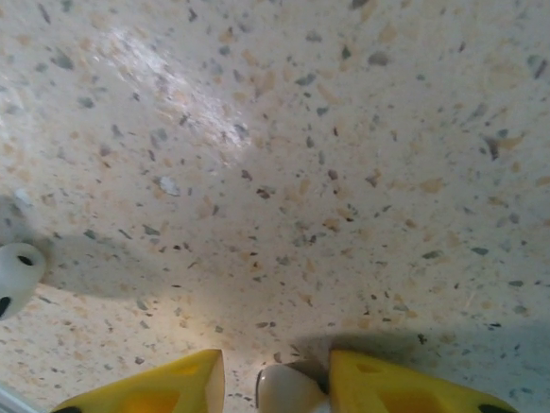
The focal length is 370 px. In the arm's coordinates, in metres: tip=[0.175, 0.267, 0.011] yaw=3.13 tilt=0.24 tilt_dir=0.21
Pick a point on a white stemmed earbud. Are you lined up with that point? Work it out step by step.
White stemmed earbud: at (6, 276)
Going straight down, the gripper lands at: (276, 368)
Error right in the picture ≈ -0.067 m
Error up in the picture ≈ 0.022 m
Picture right, in the arm's axes = (cos(yaw), sin(yaw)) = (cos(3.13), sin(3.13)) = (-1.000, 0.012)
Picture up, in the arm's axes = (-sin(yaw), cos(yaw)) = (-0.012, -1.000)
Move = error right * picture right + error up * picture up = -0.067 * (-1.000, 0.012) + 0.022 * (-0.012, -1.000) = (0.067, -0.023) m
Goal = tip + move = (0.175, 0.267) + (0.067, -0.023) = (0.242, 0.244) m
Length of the move = sqrt(0.067^2 + (-0.023)^2) = 0.071 m
Lined up (within 0.02 m)? 0.071 >= 0.02, so no
